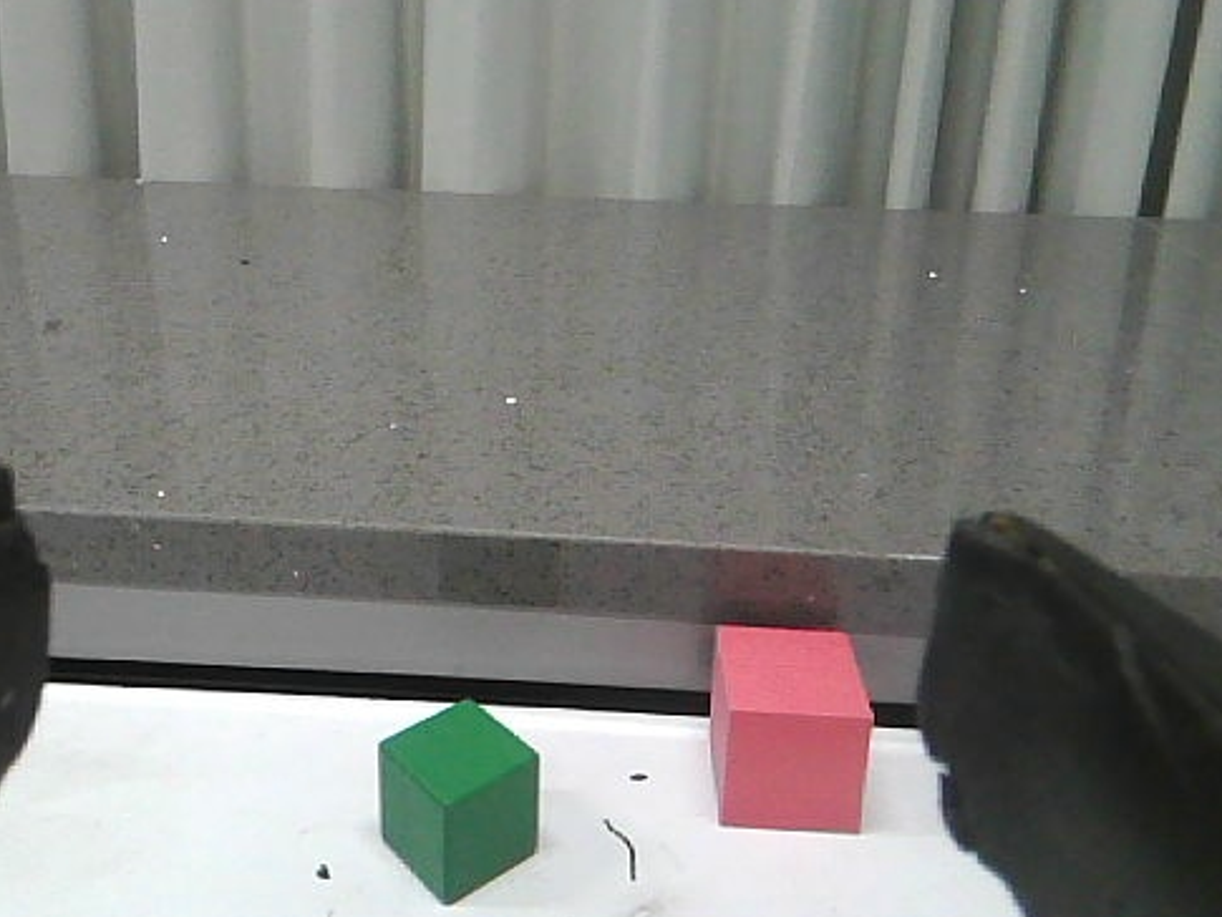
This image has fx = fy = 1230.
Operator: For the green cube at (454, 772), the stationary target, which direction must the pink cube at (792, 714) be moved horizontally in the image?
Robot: Left.
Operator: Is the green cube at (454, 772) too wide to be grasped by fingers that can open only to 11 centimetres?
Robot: No.
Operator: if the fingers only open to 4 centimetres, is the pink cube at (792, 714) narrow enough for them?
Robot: No.
